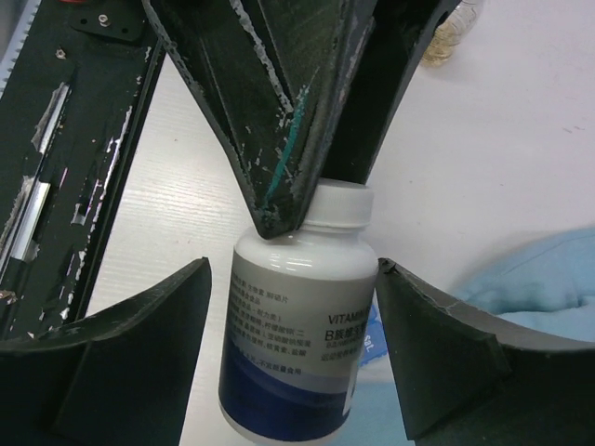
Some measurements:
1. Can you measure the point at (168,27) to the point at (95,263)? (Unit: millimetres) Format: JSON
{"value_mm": 270}
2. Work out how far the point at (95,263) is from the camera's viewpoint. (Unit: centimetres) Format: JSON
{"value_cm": 31}
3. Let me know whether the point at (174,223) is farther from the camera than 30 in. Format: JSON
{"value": false}
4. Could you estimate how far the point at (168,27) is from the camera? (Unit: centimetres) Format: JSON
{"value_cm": 10}
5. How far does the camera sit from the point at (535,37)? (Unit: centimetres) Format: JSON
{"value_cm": 43}
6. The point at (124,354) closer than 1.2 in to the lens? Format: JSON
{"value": false}
